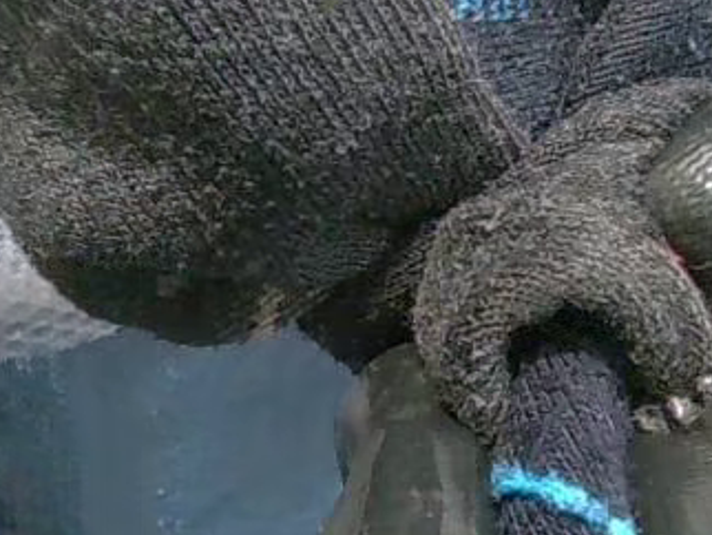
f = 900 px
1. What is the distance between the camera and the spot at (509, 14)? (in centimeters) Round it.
9cm.
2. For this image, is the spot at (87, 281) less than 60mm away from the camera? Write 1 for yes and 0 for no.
0
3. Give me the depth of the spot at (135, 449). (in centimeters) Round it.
39cm.
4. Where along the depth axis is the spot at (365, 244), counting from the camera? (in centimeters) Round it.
9cm.
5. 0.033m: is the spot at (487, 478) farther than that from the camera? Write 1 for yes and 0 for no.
1
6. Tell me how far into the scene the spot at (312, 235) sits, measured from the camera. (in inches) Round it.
4in.
